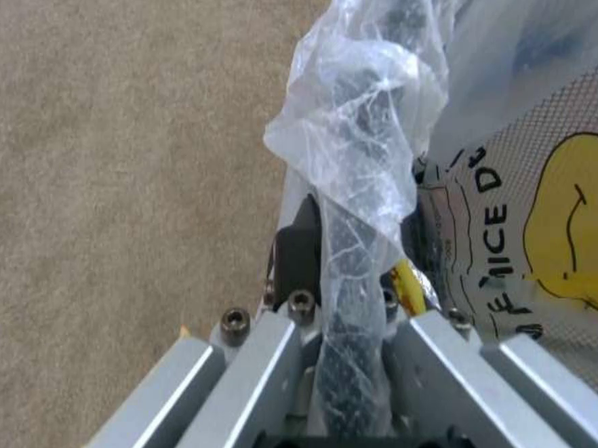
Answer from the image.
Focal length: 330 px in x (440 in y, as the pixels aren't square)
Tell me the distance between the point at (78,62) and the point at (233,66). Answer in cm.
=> About 21.9 centimetres
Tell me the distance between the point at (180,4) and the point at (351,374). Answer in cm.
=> About 56.1 centimetres
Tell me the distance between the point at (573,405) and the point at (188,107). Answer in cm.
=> About 47.7 centimetres
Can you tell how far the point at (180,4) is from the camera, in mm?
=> About 525 millimetres
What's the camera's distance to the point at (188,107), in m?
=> About 0.467 metres
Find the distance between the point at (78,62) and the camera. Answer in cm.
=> About 46.0 centimetres
